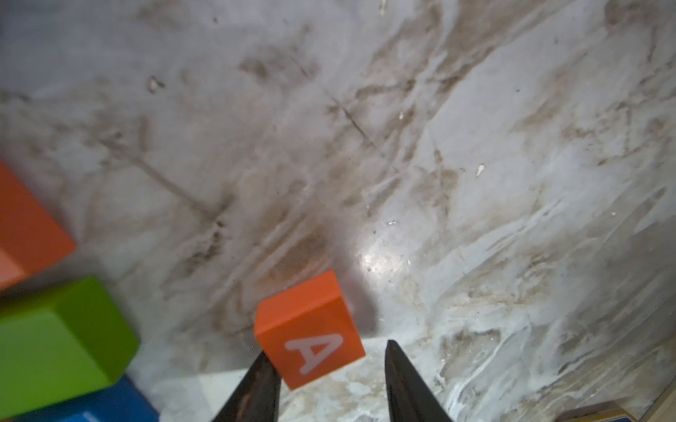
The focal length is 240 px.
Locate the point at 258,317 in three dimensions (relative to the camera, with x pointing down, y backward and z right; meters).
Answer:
(0.031, -0.079, -0.025)

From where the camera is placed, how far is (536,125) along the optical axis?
0.084 meters

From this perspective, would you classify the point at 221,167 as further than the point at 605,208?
No

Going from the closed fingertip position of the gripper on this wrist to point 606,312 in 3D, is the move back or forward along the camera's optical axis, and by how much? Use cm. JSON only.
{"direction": "forward", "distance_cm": 3.4}

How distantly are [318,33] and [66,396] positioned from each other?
0.119m

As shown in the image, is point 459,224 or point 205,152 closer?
point 205,152

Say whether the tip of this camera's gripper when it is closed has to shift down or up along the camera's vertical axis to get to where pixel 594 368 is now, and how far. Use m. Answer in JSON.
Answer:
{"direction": "down", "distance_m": 0.035}

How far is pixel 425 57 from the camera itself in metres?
0.070

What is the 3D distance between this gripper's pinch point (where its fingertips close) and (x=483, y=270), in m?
0.071

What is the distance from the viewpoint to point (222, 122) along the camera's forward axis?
0.217 feet

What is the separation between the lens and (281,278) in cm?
8.5

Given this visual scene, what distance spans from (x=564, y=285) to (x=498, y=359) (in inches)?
1.89

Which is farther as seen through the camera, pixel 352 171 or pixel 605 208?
pixel 605 208

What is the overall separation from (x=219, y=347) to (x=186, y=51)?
0.297 ft

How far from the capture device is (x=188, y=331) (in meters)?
0.085

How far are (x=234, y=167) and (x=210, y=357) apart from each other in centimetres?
6.9

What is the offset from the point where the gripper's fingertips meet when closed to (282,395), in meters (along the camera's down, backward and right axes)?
(0.022, -0.009, -0.023)

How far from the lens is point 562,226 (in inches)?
4.04

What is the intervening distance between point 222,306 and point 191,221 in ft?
0.101

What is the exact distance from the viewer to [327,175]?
76 millimetres

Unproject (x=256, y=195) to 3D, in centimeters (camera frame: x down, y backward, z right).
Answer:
(-0.7, -7.4, -2.4)

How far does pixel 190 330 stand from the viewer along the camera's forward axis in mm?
85

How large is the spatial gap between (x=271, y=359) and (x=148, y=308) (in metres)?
0.045

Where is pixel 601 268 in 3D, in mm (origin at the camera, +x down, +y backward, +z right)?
(22, -117, 132)

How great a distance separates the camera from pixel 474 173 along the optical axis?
0.086 metres
